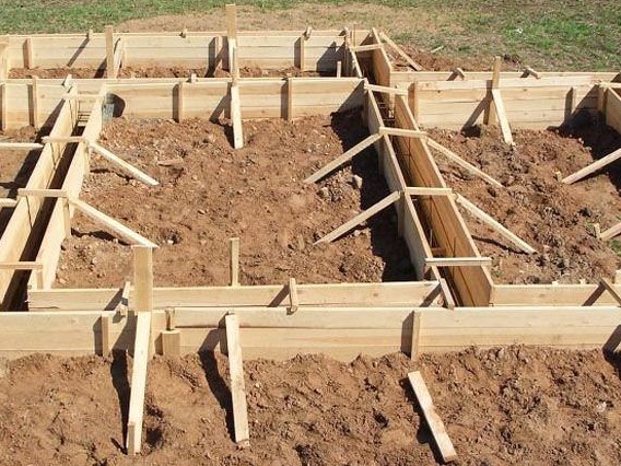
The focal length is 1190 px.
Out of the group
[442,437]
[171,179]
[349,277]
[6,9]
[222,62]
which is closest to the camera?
[442,437]

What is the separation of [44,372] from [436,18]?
11.0 metres

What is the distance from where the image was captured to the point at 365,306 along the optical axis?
8262mm

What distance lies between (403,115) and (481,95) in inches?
52.9

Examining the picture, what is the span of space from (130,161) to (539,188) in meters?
3.92

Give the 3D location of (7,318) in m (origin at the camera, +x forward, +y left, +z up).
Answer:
(7.81, 1.98, -0.56)

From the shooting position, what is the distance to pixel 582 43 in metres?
15.9

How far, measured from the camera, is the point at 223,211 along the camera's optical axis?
34.5ft

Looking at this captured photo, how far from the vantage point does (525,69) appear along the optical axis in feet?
43.5

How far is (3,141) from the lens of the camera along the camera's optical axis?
39.8 ft

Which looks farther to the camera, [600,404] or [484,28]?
[484,28]

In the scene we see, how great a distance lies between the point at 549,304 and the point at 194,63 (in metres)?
7.44

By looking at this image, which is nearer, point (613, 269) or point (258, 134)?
point (613, 269)

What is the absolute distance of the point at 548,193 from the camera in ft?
35.7

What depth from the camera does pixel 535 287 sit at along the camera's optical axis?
8.17 meters

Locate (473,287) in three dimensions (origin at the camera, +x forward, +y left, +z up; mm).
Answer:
(8562, -1172, -388)

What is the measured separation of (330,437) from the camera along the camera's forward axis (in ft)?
24.1

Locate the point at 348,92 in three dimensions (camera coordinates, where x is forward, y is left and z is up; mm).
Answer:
(12790, -405, 1510)

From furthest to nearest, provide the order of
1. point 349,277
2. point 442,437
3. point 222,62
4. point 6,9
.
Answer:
point 6,9 > point 222,62 > point 349,277 > point 442,437

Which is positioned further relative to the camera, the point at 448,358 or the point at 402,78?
the point at 402,78

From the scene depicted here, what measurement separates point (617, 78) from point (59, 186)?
608cm

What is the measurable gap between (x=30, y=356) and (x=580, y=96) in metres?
7.20

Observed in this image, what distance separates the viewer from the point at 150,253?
293 inches
